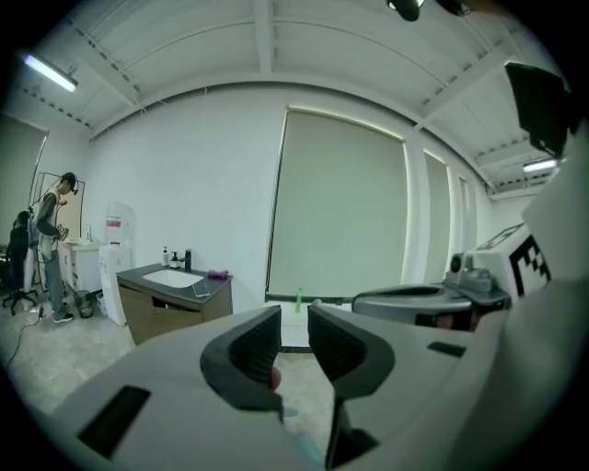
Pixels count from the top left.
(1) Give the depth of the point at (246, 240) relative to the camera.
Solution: 1.126 metres
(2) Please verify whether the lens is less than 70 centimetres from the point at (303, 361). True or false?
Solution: false
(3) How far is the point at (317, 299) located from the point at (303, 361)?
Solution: 0.635 metres
